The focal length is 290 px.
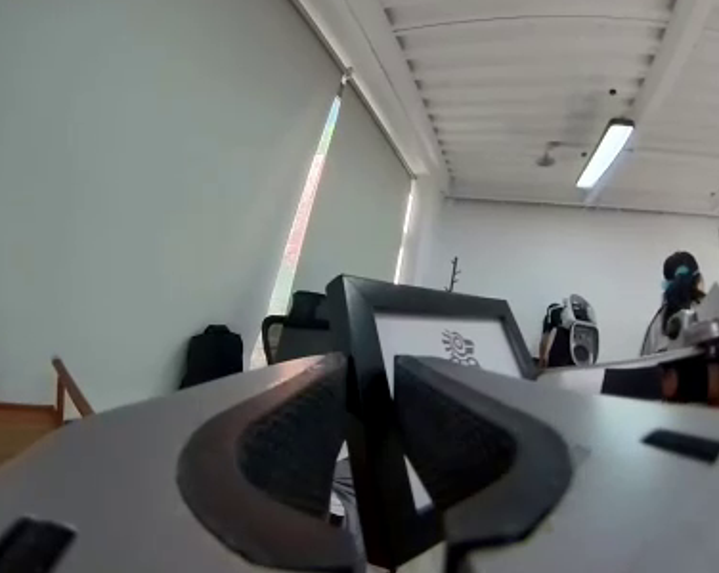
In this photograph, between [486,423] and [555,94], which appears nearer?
[486,423]

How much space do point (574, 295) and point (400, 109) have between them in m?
2.908

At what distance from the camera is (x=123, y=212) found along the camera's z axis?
854mm

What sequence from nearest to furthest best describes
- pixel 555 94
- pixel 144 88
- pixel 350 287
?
pixel 350 287 < pixel 144 88 < pixel 555 94

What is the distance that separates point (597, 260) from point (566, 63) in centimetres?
296.5

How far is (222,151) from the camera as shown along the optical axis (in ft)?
3.752

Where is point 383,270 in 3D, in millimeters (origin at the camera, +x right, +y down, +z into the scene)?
(249, -165, 3018)

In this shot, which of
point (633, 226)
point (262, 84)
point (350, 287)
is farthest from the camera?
point (633, 226)

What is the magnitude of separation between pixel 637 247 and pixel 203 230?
16.663ft

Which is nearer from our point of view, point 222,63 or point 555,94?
point 222,63

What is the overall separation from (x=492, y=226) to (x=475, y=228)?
0.853 ft

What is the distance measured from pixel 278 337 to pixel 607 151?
286.8 centimetres

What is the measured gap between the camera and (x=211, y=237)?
1223 millimetres

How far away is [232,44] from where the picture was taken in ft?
3.173

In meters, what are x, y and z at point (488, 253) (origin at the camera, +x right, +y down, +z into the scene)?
(1.875, -0.434, 3.963)

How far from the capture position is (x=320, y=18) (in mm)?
1268

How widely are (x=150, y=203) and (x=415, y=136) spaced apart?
8.054ft

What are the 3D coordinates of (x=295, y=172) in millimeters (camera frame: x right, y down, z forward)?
(-389, -663, 1597)

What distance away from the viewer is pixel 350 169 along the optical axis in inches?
82.47

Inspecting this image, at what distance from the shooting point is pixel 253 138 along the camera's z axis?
4.156ft

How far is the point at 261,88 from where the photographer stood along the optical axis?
1.199 meters

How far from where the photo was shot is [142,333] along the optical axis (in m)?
1.033

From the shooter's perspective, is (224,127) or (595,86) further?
(595,86)
